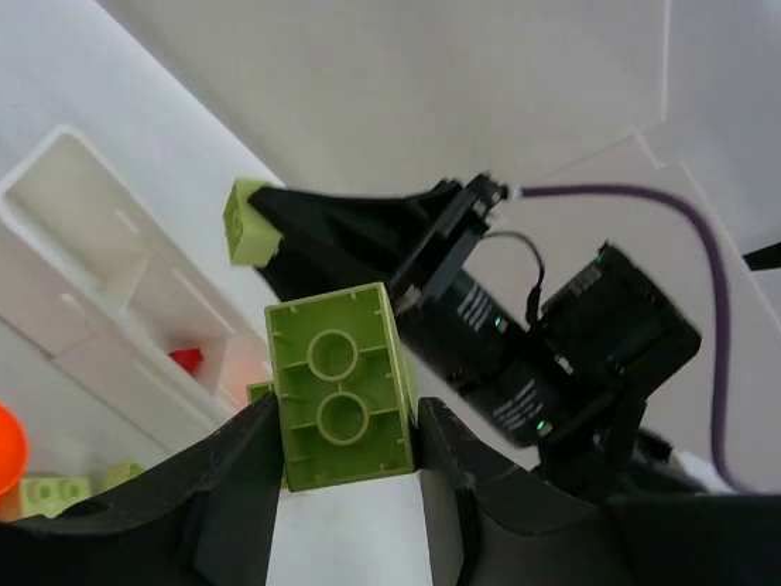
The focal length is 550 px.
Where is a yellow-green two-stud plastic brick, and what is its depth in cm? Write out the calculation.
Position in the image: (339, 381)
Endpoints: (327, 293), (357, 480)
Size in the image = √((357 - 327)² + (480 - 293)²) = 189 px
True size ≈ 4.9 cm
Depth = focal length · true size / size in the image = 550 · 4.9 / 189 = 14.3 cm
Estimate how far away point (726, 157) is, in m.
0.954
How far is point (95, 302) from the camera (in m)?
0.280
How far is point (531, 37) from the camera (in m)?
0.668
